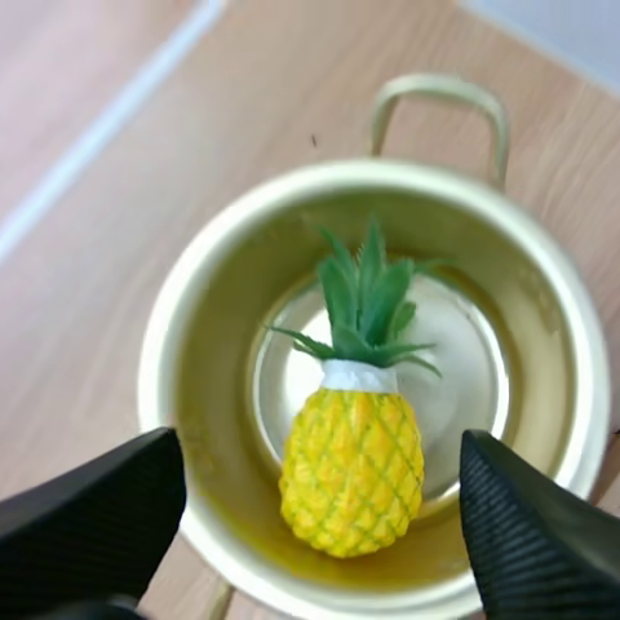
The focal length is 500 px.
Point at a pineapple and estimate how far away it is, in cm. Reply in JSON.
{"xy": [353, 459], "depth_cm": 18.2}
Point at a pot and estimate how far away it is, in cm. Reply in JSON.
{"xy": [508, 313], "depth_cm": 21.9}
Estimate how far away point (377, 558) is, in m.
0.19
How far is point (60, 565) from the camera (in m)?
0.07
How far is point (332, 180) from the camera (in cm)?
18.7
